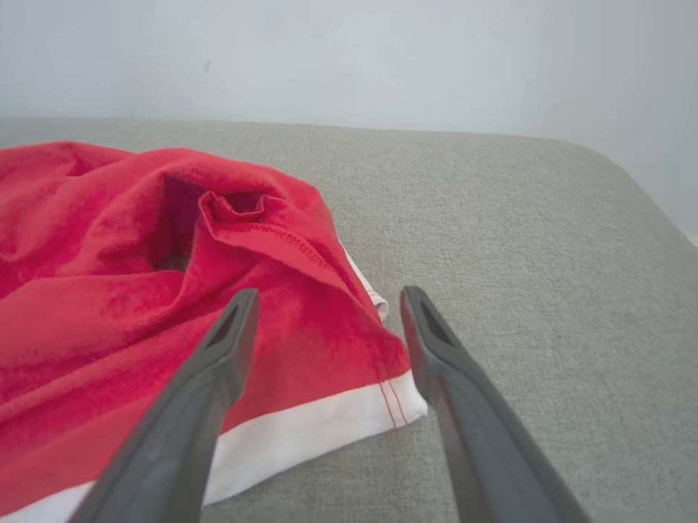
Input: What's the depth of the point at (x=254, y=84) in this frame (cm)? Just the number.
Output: 49.1
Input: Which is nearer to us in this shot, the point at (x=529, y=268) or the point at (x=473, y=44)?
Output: point at (x=529, y=268)
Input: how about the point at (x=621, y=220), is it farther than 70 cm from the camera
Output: no
